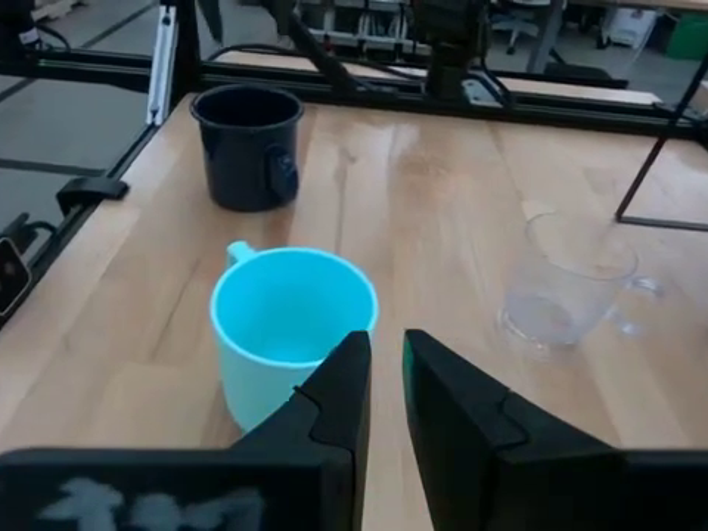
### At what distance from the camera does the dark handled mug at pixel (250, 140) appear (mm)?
398 mm.

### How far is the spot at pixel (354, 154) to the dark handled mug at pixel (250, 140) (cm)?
18.5 cm.

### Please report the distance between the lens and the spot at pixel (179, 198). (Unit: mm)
457 mm.

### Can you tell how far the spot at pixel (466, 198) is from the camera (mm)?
508 mm.

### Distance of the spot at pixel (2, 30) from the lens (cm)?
60.6 cm.

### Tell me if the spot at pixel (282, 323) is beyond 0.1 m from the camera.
Yep.

